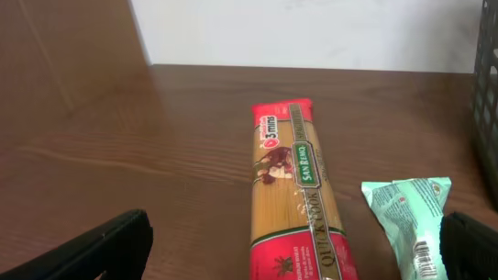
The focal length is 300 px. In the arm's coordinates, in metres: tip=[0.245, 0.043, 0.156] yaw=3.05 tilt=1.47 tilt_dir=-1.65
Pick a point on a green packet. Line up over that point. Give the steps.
Green packet: at (405, 200)
Going straight down, the gripper lands: below the picture
Offset right in the picture ≈ 0.090 m
Offset up in the picture ≈ 0.123 m
Picture right, in the arm's axes = (cos(yaw), sin(yaw)) = (cos(3.05), sin(3.05)) = (-0.996, 0.091)
Picture up, in the arm's axes = (-sin(yaw), cos(yaw)) = (-0.091, -0.996)
Move = offset right · picture right + offset up · picture up = 0.090 · (-0.996, 0.091) + 0.123 · (-0.091, -0.996) = (-0.101, -0.114) m
Target = tip + move = (0.245, 0.043) + (-0.101, -0.114) = (0.144, -0.071) m
Distance to move = √((-0.101)² + (-0.114)²) = 0.152 m
Lined up to begin with (within 0.02 m)? 0.152 ≥ 0.02, so no
